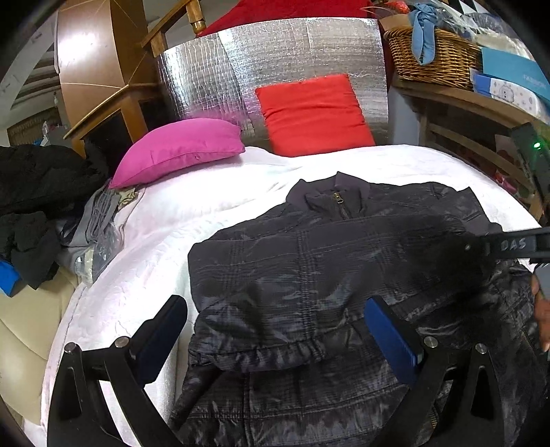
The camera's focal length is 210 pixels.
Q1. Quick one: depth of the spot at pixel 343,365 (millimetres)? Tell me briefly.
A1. About 163mm.

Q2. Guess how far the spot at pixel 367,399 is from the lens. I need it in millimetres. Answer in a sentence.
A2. It's about 129mm away.

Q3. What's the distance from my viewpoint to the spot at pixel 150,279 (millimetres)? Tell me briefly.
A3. Roughly 353mm.

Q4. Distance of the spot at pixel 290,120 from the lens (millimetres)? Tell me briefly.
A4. 687mm.

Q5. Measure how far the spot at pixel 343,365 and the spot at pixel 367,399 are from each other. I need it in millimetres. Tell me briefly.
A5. approx 43mm

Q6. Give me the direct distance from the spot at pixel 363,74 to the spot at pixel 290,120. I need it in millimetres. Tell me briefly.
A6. 415mm

